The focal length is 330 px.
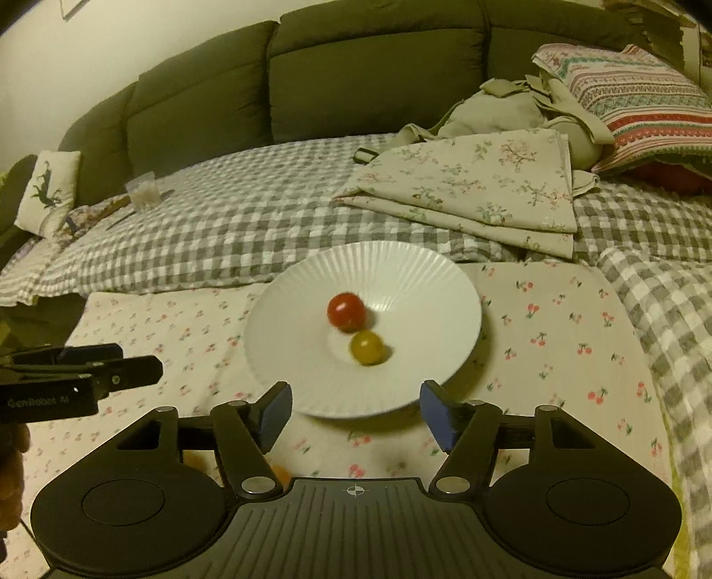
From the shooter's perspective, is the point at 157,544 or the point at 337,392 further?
the point at 337,392

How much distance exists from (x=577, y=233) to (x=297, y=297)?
1.065ft

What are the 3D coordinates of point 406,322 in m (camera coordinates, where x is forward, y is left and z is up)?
(0.307, -0.046, -0.013)

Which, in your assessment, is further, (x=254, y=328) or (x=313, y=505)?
(x=254, y=328)

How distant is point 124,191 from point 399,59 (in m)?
0.992

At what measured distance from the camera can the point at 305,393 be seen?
245mm

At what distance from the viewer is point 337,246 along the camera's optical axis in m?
0.377

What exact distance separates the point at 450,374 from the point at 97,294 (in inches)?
23.20

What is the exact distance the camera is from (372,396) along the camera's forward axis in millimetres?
236

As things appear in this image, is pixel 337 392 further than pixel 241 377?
No

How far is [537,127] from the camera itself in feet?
1.257

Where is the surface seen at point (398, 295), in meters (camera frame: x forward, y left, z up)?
(0.328, -0.040, 0.013)

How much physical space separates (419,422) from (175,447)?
204mm

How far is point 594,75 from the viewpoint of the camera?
0.329 metres

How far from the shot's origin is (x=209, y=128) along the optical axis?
78.4cm

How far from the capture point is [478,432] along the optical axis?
76mm

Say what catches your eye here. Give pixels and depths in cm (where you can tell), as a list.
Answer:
- striped pillow (631, 98)
- red tomato (345, 310): 30.3 cm
- white ribbed plate (289, 365): 27.8 cm
- yellow-green fruit (367, 348): 27.7 cm

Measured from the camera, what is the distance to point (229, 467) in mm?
61
